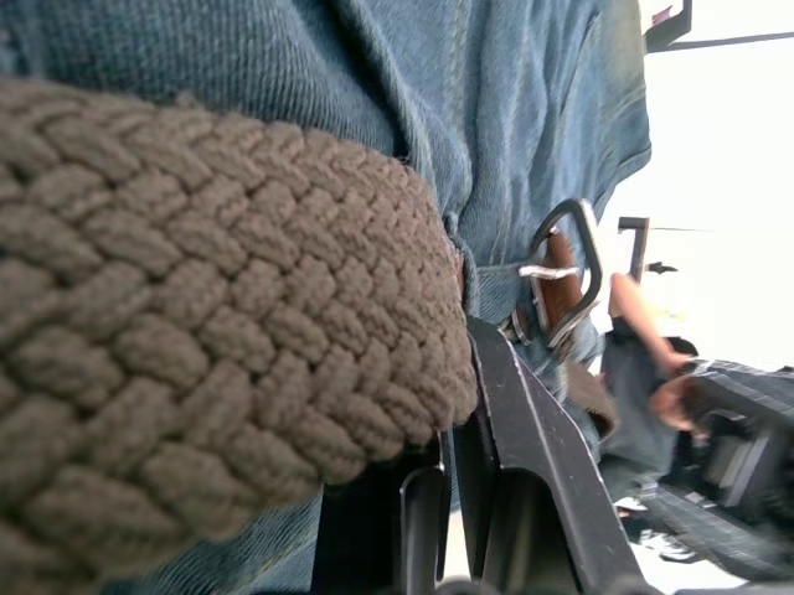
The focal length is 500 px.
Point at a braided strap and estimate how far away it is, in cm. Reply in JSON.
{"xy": [232, 325], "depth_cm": 5.2}
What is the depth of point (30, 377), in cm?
4.6
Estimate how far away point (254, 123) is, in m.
0.062
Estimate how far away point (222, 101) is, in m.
0.066
